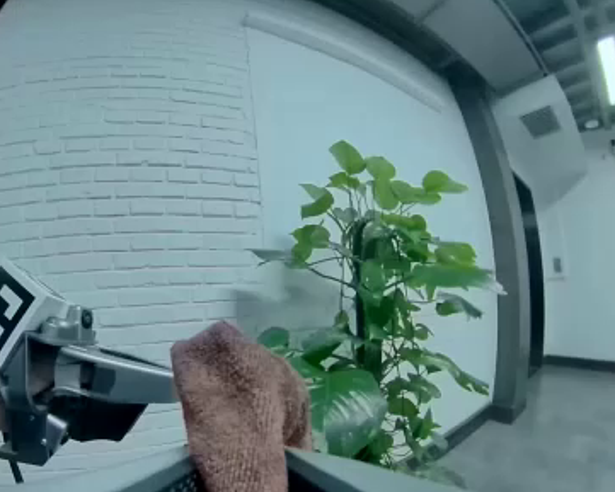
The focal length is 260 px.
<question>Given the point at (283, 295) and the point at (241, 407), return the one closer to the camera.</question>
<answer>the point at (241, 407)</answer>
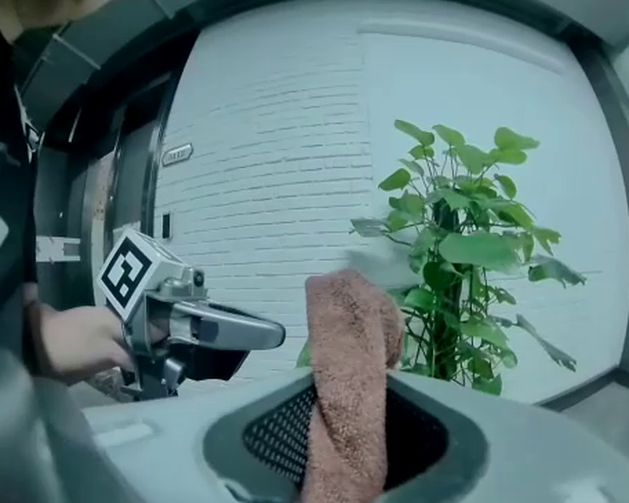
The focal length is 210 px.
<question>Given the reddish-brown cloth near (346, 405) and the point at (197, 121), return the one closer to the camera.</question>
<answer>the reddish-brown cloth near (346, 405)</answer>
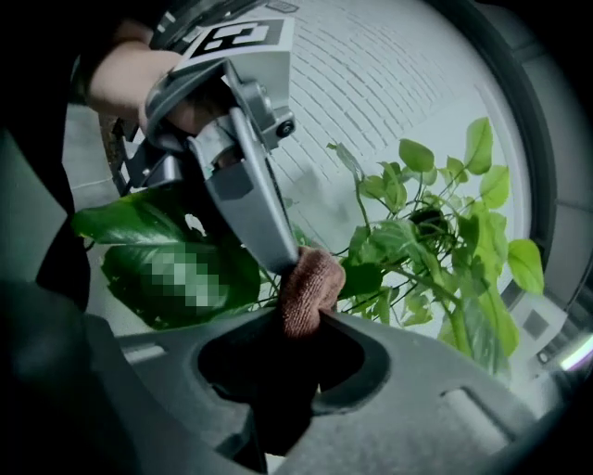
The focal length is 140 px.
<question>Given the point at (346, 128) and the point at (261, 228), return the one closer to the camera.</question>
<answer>the point at (261, 228)</answer>
